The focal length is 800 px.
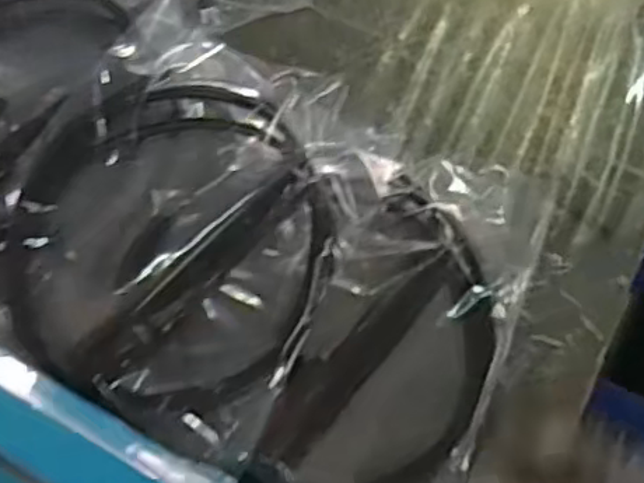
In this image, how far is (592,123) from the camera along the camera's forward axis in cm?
68.2

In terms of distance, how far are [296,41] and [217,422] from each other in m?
0.332

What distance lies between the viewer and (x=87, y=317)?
1.701 feet

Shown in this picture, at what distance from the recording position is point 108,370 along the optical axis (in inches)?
19.75

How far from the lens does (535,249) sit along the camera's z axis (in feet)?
2.047

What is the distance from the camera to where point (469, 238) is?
601mm

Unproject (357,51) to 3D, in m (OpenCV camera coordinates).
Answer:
(0.029, -0.164, 0.686)

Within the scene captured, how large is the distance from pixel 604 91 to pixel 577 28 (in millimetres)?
65

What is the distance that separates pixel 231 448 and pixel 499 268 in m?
0.233

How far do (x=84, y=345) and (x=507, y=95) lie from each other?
40.3 cm

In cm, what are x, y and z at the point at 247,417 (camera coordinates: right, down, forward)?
(-5.1, 11.3, 52.8)

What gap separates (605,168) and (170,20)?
0.365 meters

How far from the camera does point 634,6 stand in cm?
73.6

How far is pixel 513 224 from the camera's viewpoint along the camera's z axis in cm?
61.7

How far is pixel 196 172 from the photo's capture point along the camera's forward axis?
58.0cm

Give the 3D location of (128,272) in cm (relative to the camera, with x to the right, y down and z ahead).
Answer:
(-13.3, 2.1, 53.8)

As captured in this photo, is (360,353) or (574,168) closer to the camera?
(360,353)

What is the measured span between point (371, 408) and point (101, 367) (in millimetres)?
187

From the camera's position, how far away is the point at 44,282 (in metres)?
0.525
